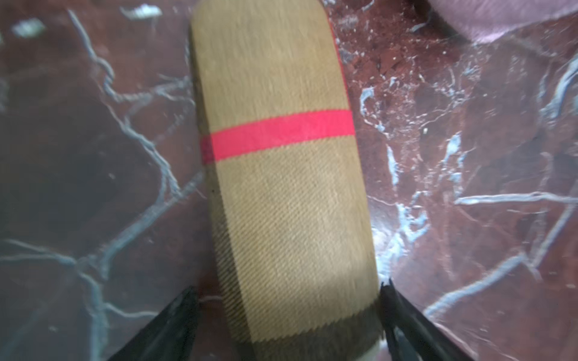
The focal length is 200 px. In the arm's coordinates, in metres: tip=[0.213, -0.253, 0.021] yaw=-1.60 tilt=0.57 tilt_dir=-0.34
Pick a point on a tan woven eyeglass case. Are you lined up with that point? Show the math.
Tan woven eyeglass case: at (290, 214)
Spot straight below the gripper: (284, 283)
Gap right in the image ≈ -0.004 m
Gap up in the image ≈ 0.037 m
Image right, in the arm's axes = (cos(yaw), sin(yaw)) = (cos(-1.60), sin(-1.60)) = (-0.029, -1.000)
Image up, in the arm's axes = (-sin(yaw), cos(yaw)) = (1.000, -0.029)
Move = gap right × image right + gap up × image up = -0.004 × (-0.029, -1.000) + 0.037 × (1.000, -0.029) = (0.037, 0.003) m
Goal = tip + move = (0.213, -0.253) + (0.037, 0.003) = (0.250, -0.250) m
Length of the move = √(0.037² + 0.003²) = 0.037 m
Lined up (within 0.02 m)? 0.037 ≥ 0.02, so no
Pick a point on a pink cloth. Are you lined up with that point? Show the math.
Pink cloth: at (482, 19)
Spot straight below the gripper: (284, 283)
Gap right in the image ≈ 0.101 m
Gap up in the image ≈ 0.129 m
Image right, in the arm's axes = (cos(yaw), sin(yaw)) = (cos(-1.60), sin(-1.60)) = (-0.029, -1.000)
Image up, in the arm's axes = (-sin(yaw), cos(yaw)) = (1.000, -0.029)
Move = gap right × image right + gap up × image up = 0.101 × (-0.029, -1.000) + 0.129 × (1.000, -0.029) = (0.126, -0.105) m
Goal = tip + move = (0.213, -0.253) + (0.126, -0.105) = (0.339, -0.358) m
Length of the move = √(0.126² + (-0.105)²) = 0.164 m
Lined up (within 0.02 m)? 0.164 ≥ 0.02, so no
